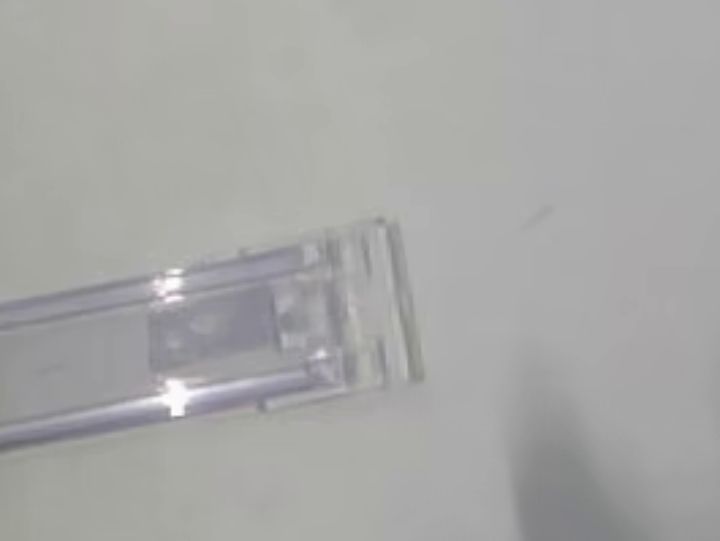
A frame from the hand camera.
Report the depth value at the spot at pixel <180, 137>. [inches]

13.0 inches.

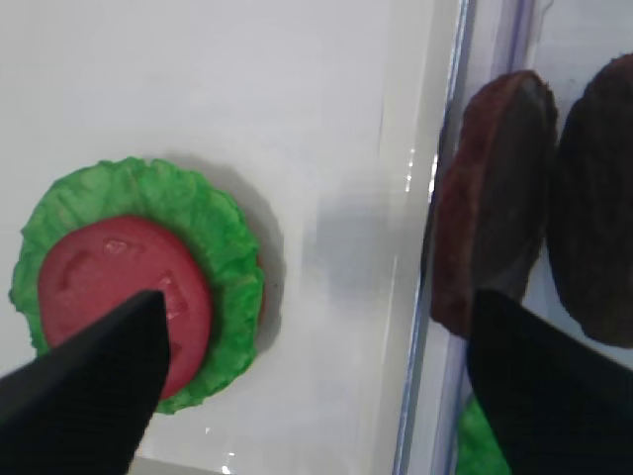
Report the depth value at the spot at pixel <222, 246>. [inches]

8.2 inches.

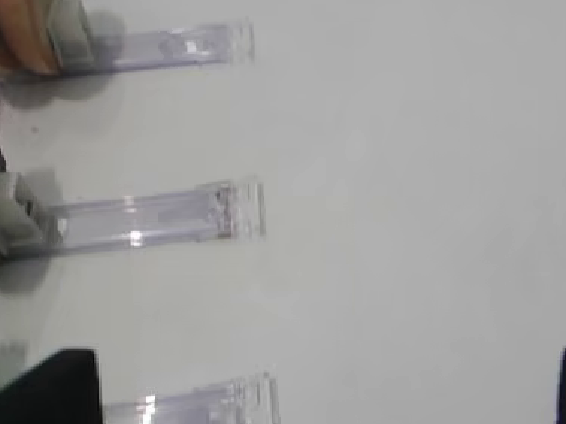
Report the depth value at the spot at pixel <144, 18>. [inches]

20.8 inches.

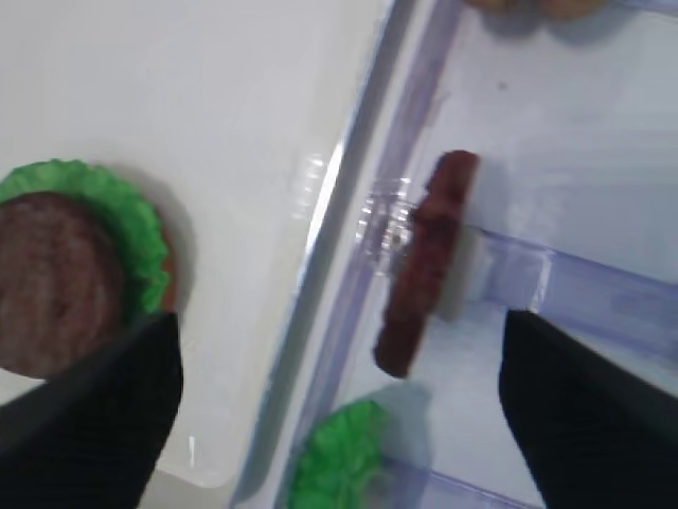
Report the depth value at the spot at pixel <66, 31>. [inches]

11.1 inches.

